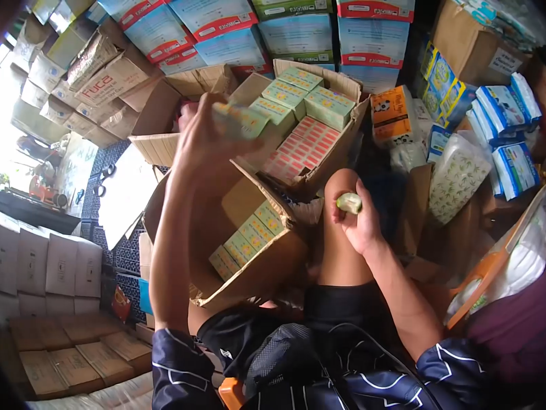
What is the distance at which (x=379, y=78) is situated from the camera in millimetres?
784

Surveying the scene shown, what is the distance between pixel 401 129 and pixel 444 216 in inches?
15.79

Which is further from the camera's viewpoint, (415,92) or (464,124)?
(415,92)

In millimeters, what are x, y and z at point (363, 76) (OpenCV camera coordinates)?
(426, -617, 800)

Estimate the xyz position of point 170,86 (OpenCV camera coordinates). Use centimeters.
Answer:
(-56.6, -63.9, 91.0)

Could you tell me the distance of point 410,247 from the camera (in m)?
0.555

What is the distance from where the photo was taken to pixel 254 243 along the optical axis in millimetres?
627

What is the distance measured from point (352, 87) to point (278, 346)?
702 millimetres

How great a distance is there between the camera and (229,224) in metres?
0.779

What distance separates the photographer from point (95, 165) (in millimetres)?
1616

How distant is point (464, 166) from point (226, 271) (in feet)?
2.767

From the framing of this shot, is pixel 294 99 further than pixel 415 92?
No

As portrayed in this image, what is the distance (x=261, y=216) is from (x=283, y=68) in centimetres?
52.2

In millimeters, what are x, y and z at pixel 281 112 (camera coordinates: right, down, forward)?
(23, -273, 584)

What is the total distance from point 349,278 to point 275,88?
580 millimetres

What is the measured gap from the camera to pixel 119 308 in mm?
1065

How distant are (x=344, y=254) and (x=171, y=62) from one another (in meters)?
1.156

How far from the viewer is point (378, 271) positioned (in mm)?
324

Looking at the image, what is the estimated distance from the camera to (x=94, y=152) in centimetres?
194.4

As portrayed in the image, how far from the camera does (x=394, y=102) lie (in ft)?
2.491
